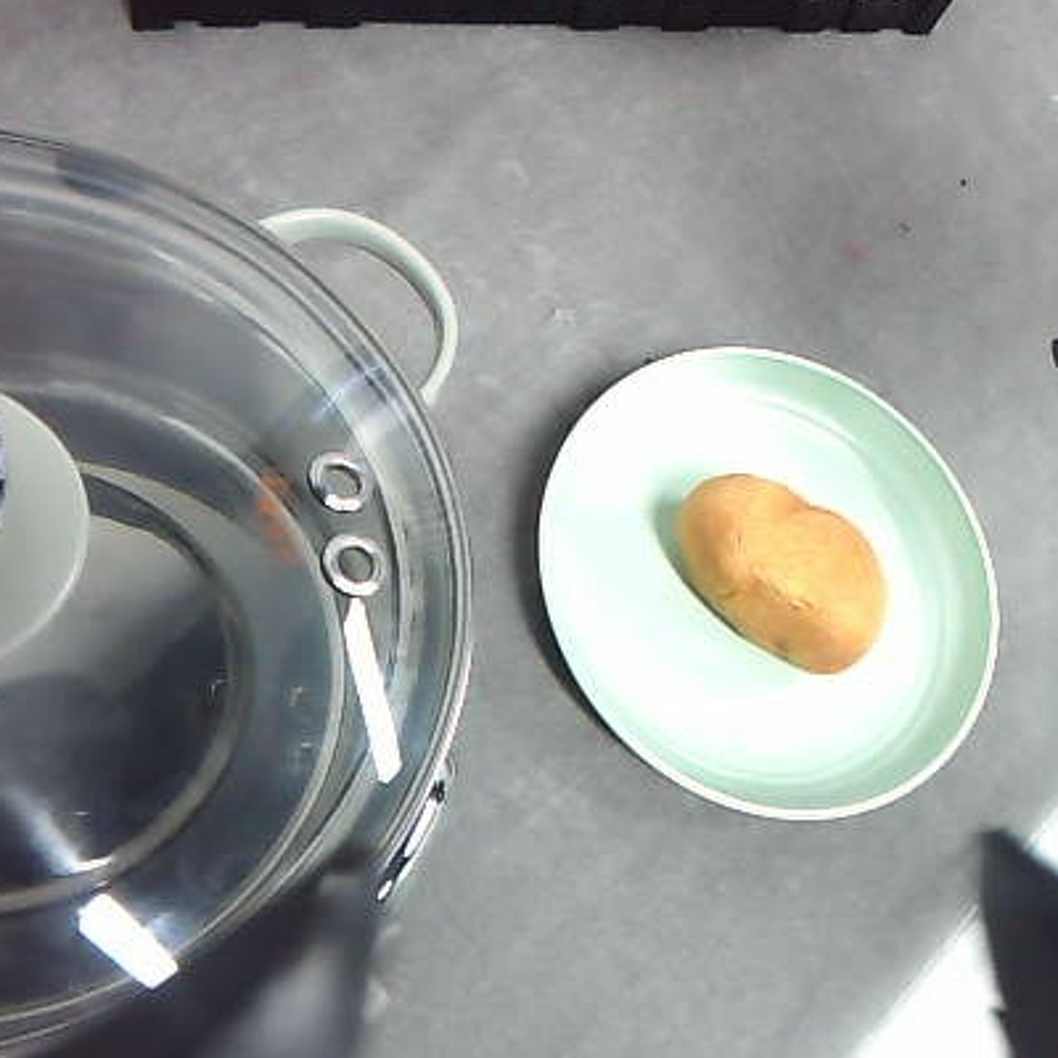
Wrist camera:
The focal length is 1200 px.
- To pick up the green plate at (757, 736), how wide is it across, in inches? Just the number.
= 8.2
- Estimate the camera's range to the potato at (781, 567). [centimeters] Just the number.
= 47.4
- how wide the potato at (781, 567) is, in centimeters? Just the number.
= 6.0
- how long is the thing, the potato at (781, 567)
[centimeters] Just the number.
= 9.4
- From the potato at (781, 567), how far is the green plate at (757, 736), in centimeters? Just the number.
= 7.0
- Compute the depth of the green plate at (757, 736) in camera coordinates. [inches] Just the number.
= 19.2
